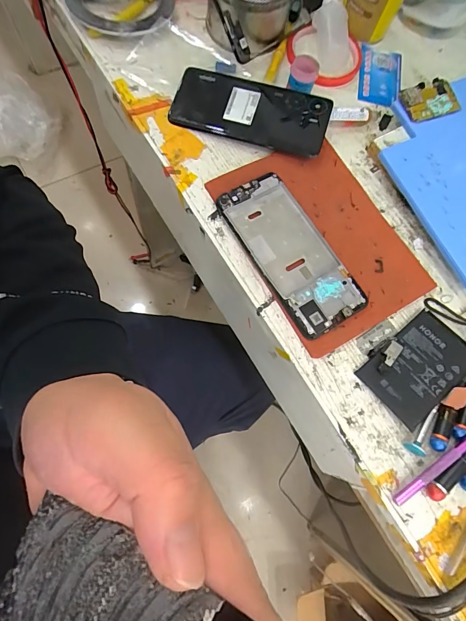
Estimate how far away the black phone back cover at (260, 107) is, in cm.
37.4
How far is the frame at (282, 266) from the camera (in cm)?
34.5
